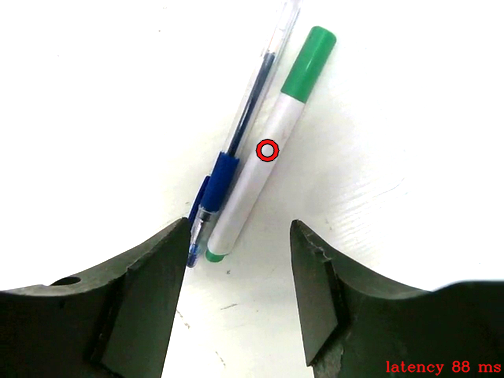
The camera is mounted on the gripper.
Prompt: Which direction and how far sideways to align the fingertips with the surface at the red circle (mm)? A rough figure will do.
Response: right 13

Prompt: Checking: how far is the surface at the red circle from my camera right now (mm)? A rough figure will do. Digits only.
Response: 150

